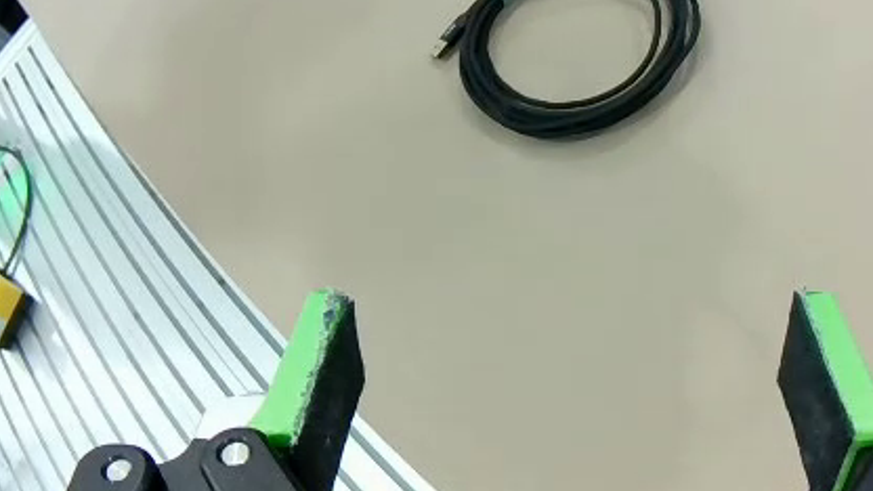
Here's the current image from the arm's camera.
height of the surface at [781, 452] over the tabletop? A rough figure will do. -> It's 0 mm up.
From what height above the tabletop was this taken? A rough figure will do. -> The camera is at 386 mm.
